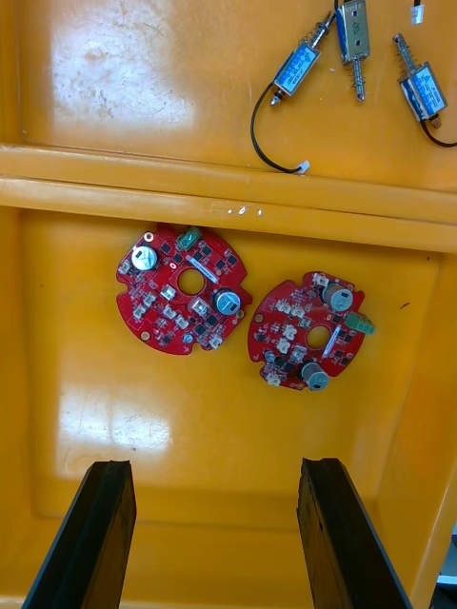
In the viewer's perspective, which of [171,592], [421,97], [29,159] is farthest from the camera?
[171,592]

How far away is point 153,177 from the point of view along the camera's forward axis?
0.622 ft

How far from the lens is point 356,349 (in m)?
0.285

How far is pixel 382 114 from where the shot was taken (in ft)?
0.796

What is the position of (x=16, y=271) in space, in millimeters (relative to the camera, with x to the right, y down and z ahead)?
(-141, -16, 259)

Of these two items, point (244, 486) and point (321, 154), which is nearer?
point (321, 154)

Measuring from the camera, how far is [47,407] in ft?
0.976

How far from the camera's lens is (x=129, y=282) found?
10.11 inches

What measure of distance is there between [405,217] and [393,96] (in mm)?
97

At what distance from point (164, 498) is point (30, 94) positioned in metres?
0.325

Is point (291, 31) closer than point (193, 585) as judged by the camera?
Yes

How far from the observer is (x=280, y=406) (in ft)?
0.984

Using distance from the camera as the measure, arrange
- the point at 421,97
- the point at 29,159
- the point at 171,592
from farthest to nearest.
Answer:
the point at 171,592 → the point at 421,97 → the point at 29,159

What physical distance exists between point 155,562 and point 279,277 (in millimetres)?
249

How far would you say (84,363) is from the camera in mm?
286

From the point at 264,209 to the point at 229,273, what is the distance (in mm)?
78

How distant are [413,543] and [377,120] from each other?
0.305 metres

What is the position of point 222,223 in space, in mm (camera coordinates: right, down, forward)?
(2, -38, 197)

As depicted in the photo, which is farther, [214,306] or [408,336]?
[408,336]

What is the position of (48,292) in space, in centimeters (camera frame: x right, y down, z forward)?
(-12.4, -0.2, 27.0)

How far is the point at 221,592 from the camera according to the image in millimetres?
285

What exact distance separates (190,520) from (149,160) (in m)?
0.303

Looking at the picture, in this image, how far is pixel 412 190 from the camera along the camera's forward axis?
0.639 feet
